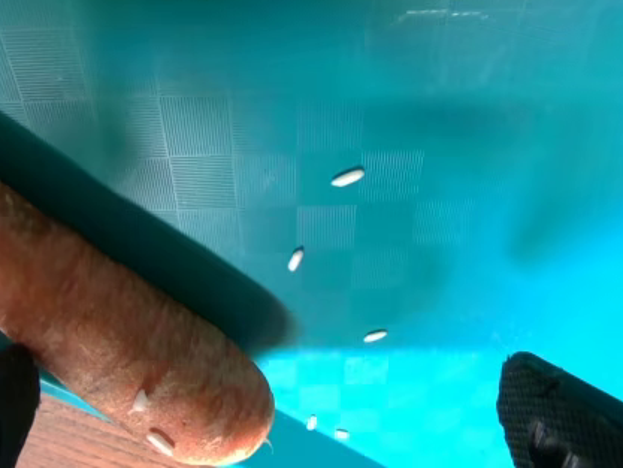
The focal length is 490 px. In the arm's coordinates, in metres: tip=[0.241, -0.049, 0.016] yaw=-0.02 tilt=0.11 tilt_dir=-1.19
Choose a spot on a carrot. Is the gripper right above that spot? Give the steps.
Carrot: pixel (135, 353)
Going straight down, the gripper lands at: (261, 287)
Error right in the picture ≈ -0.025 m
Error up in the picture ≈ 0.003 m
Picture right, in the arm's axes = (cos(yaw), sin(yaw)) = (cos(-0.02), sin(-0.02)) = (1.000, -0.020)
Picture up, in the arm's axes = (-sin(yaw), cos(yaw)) = (0.020, 1.000)
Move = error right × picture right + error up × picture up = -0.025 × (1.000, -0.020) + 0.003 × (0.020, 1.000) = (-0.025, 0.004) m
Goal = tip + move = (0.241, -0.049) + (-0.025, 0.004) = (0.216, -0.045) m
Distance to move = √((-0.025)² + 0.004²) = 0.025 m
Lined up (within 0.02 m)? 0.025 ≥ 0.02, so no
